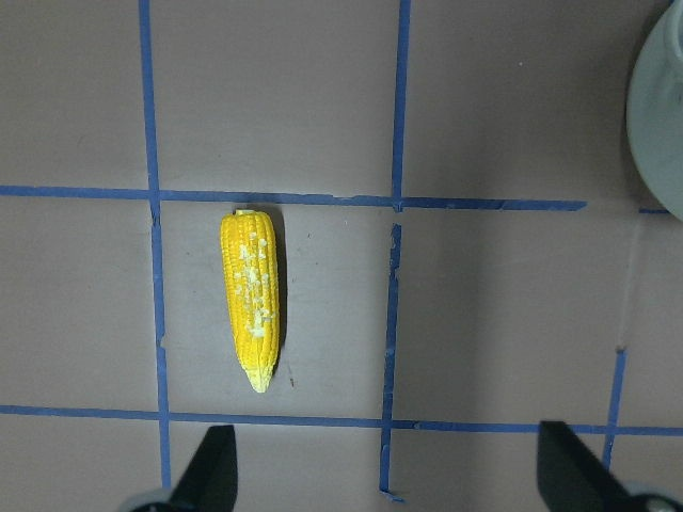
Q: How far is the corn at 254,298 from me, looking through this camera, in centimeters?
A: approximately 45.6 centimeters
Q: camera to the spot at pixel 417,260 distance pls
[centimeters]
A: approximately 49.4 centimeters
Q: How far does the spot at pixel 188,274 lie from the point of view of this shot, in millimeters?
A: approximately 501 millimeters
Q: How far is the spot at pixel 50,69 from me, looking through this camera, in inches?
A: approximately 18.2 inches
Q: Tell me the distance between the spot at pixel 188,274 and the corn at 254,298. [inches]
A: approximately 3.5 inches
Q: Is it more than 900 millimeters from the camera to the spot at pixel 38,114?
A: no
